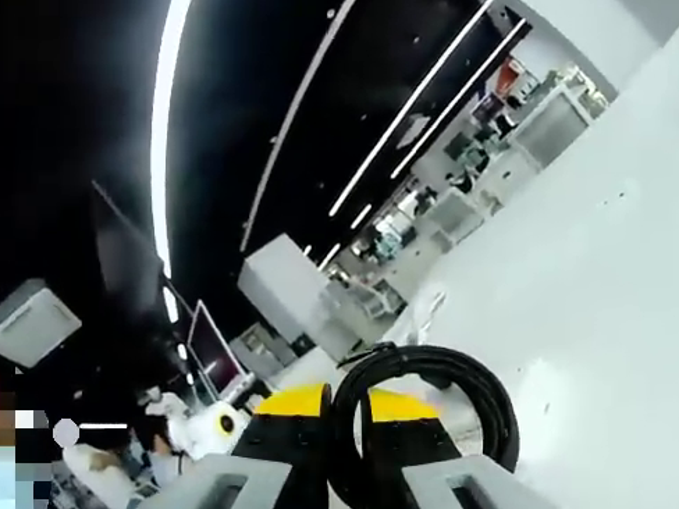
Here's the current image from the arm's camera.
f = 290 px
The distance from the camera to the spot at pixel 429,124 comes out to one hundred ninety inches.
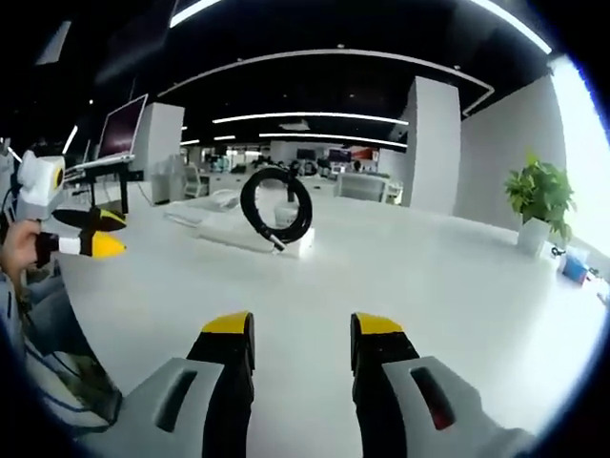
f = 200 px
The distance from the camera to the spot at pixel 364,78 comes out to one hundred four inches.
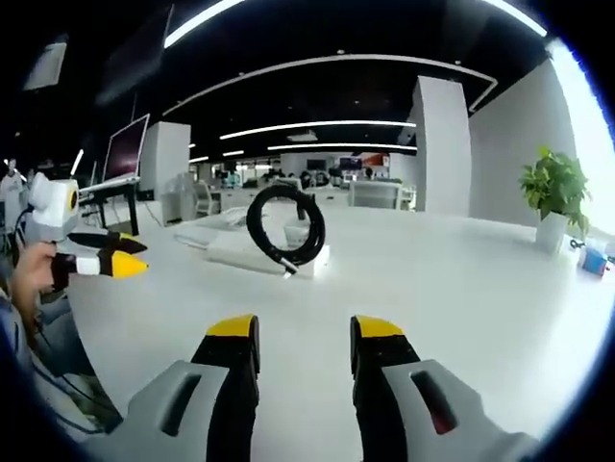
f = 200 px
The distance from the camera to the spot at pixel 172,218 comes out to one hundred forty-four inches.
